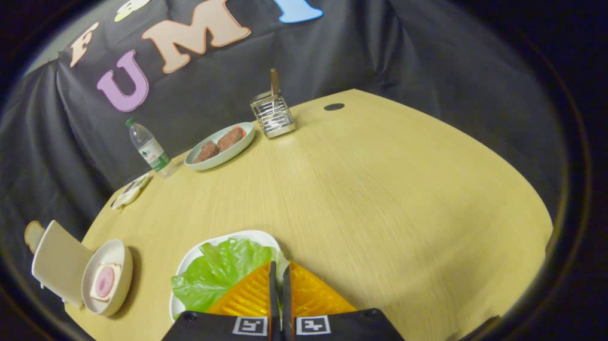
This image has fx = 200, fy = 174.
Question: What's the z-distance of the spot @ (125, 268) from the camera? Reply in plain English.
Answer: The spot @ (125, 268) appears at a camera distance of 0.170 meters.

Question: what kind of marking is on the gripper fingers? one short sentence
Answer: Each finger has a black-and-white square fiducial-style tag on it.

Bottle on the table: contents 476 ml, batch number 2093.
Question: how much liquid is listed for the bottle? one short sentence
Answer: The bottle's contents are listed as 476 ml.

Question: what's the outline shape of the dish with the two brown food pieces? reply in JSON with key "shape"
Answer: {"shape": "oval"}

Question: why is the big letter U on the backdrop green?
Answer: It's not green, it's purple.

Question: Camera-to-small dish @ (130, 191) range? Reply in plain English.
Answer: The small dish @ (130, 191) has a depth from the camera of 0.487 meters.

